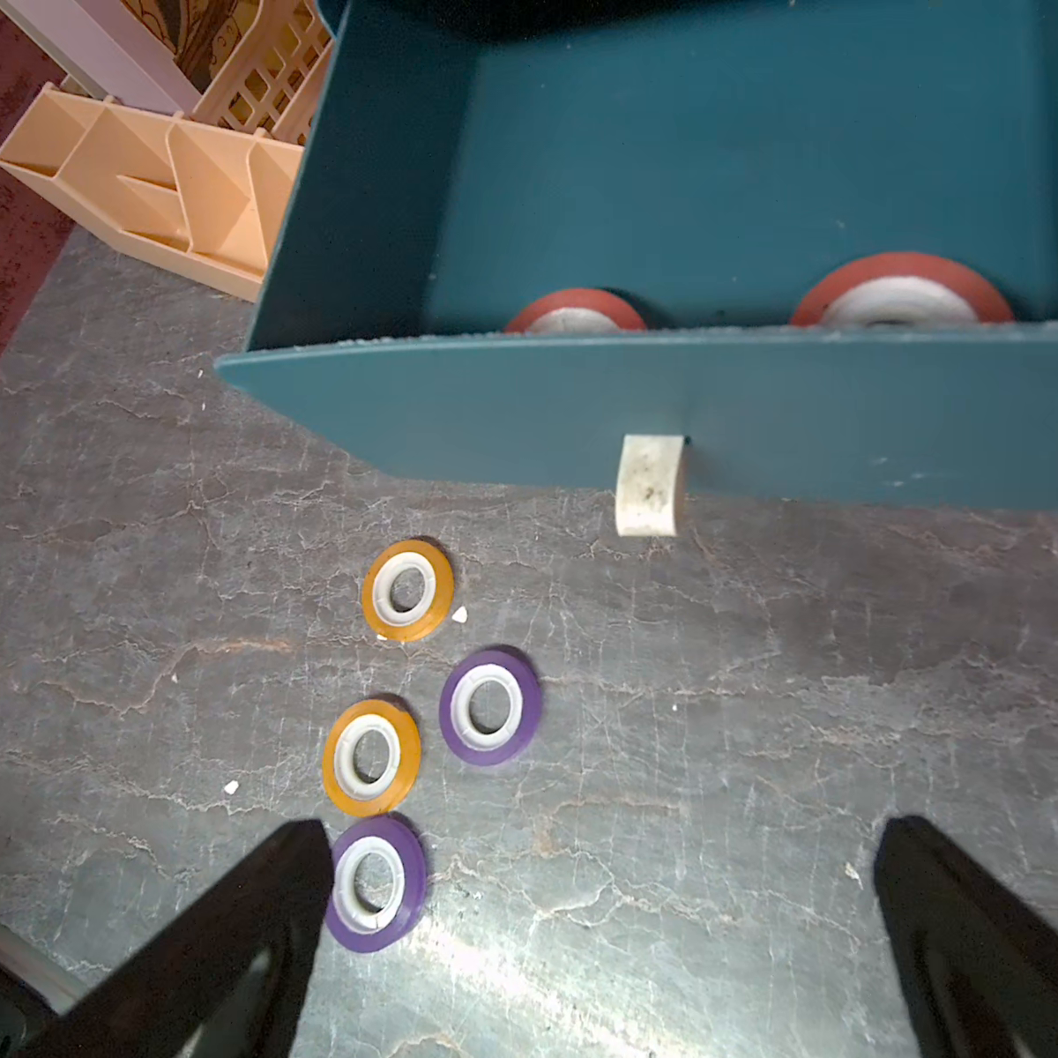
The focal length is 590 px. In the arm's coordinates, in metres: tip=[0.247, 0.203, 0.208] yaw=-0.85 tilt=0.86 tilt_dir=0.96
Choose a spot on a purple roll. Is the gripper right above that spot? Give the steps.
Purple roll: at (366, 927)
Spot straight below the gripper: (710, 796)
Gap right in the picture ≈ -0.167 m
Gap up in the picture ≈ -0.057 m
Picture right, in the arm's axes = (cos(yaw), sin(yaw)) = (cos(-0.85), sin(-0.85)) = (0.660, -0.751)
Picture up, in the arm's axes = (-sin(yaw), cos(yaw)) = (0.751, 0.660)
Move = gap right × picture right + gap up × picture up = -0.167 × (0.660, -0.751) + (-0.057) × (0.751, 0.660) = (-0.153, 0.088) m
Goal = tip + move = (0.247, 0.203) + (-0.153, 0.088) = (0.094, 0.291) m
Length of the move = √((-0.153)² + 0.088²) = 0.177 m
Lined up (within 0.02 m)? 0.177 ≥ 0.02, so no
